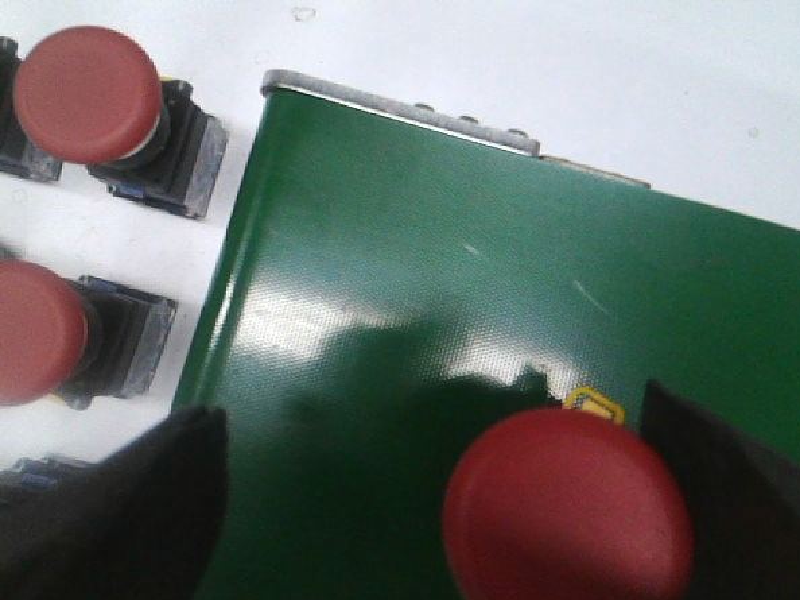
(1) wrist camera: gripper needs up or down to point at the red button at [88, 86]?
Solution: up
(2) Sideways move to line up with the red button at [88, 86], please. Use inches.
Solution: 3.6 left
(3) Tool tip moves 2 inches along its heading. Still short of the red button at [88, 86] afterwards? Reply YES or NO.
Solution: YES
